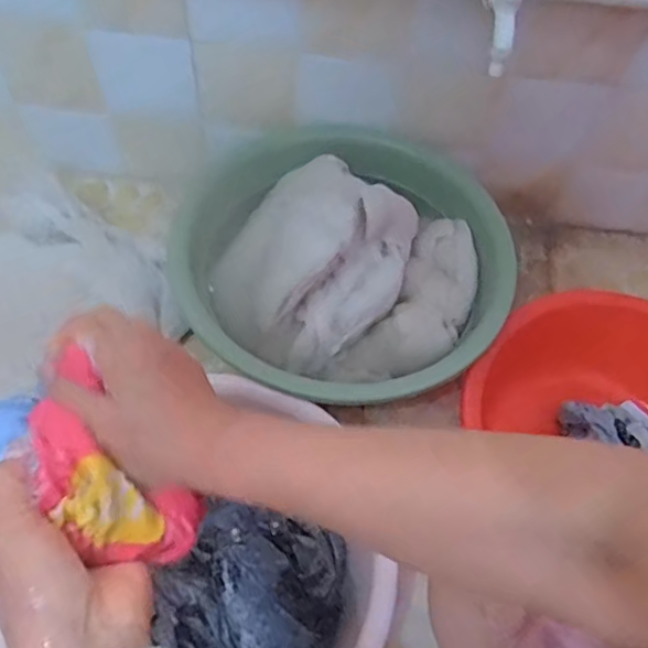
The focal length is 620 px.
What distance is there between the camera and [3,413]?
35.8 centimetres

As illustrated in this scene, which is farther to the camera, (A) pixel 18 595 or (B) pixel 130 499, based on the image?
(B) pixel 130 499

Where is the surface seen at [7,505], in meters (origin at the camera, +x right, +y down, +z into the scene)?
(-0.157, 0.090, 0.309)

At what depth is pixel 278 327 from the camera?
0.788 m

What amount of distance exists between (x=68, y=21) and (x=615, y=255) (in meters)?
0.908

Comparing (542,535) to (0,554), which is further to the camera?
(0,554)

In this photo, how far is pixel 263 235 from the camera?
2.779ft

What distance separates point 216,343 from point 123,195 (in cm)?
44.5

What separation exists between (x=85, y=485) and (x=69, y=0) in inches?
28.34

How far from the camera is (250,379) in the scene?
2.401 ft

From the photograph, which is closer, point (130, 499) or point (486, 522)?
point (486, 522)

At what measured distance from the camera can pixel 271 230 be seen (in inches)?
33.13

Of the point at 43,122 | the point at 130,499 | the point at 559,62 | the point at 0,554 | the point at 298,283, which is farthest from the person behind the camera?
the point at 43,122

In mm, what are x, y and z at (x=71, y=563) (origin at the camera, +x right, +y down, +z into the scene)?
(-126, 119, 309)

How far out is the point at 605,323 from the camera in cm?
88.8

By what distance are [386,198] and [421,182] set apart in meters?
0.149

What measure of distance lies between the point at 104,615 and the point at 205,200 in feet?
2.740

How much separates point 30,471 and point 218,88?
727mm

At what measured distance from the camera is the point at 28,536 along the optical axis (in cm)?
30.4

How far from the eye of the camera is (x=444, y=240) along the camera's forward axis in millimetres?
893

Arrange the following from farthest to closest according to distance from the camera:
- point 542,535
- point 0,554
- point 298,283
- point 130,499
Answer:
point 298,283 → point 130,499 → point 0,554 → point 542,535

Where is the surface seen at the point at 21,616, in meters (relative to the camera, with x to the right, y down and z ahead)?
(-0.140, 0.136, 0.289)

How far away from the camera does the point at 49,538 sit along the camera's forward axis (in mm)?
311
